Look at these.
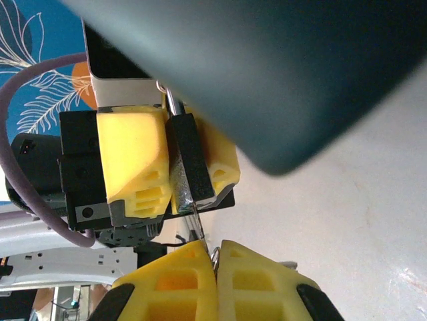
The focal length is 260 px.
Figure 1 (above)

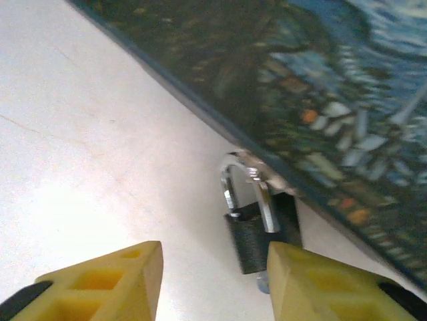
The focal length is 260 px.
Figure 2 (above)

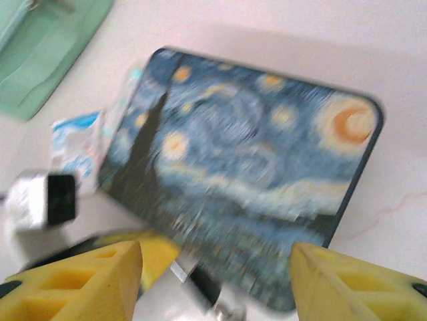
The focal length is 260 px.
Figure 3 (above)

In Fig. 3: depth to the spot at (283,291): 136 mm
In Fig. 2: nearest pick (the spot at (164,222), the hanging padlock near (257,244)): the hanging padlock near (257,244)
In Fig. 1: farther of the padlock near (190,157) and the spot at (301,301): the padlock near (190,157)
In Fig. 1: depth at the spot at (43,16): 617 mm
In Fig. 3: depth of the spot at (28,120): 400 mm
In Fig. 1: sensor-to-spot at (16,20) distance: 606 mm
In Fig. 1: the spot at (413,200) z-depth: 139 mm
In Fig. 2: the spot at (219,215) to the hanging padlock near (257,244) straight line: 29 mm
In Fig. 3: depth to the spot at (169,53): 204 mm
